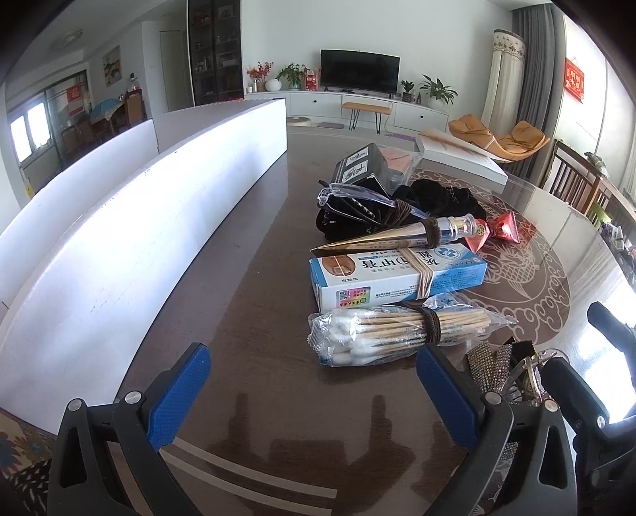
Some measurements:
Estimate how far from the lens the spot at [458, 102] is. I need it in cm. Tell me briefly. The scene depth at the spot at [458, 102] is 189.1 centimeters.
nearer the camera? the spot at [210, 206] or the spot at [360, 299]
Answer in a sentence. Out of the spot at [210, 206] and the spot at [360, 299], closest to the camera is the spot at [360, 299].
Checking: how far is the spot at [114, 364] from the spot at [349, 395]? I need it in cm. Answer in a sentence. The vector from the spot at [114, 364] to the spot at [349, 395] has a length of 16.1 centimeters.
How far is the spot at [349, 395] from where the picture was taken? I need it in cm. Answer in a sentence. Along the camera's viewing axis, the spot at [349, 395] is 13.6 centimeters out.
Of the spot at [114, 364] and the spot at [218, 278], which is a longer way from the camera? Answer in a sentence. From the camera's viewpoint, the farther of the spot at [114, 364] and the spot at [218, 278] is the spot at [218, 278].
